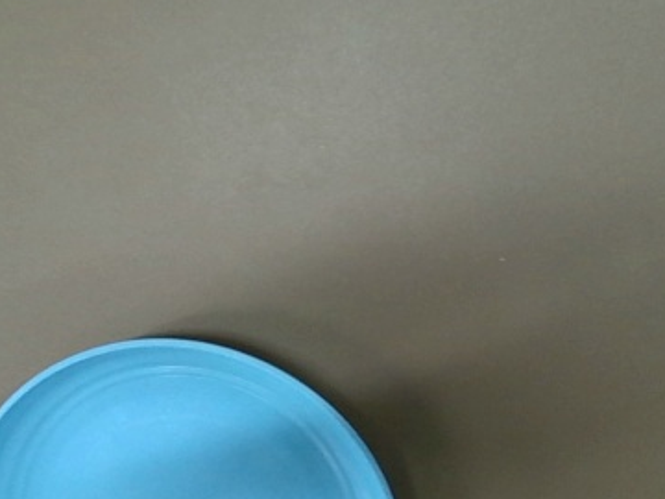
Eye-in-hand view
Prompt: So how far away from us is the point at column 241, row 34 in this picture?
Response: Roughly 11.8 inches

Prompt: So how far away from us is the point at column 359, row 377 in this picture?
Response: Roughly 12.1 inches

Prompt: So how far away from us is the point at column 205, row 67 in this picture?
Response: Roughly 11.8 inches

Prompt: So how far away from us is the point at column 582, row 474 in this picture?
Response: Roughly 12.2 inches

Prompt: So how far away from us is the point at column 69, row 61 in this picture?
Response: Roughly 11.8 inches

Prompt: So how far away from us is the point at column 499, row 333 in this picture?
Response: Roughly 12.1 inches

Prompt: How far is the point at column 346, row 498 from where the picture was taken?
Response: Roughly 11.8 inches

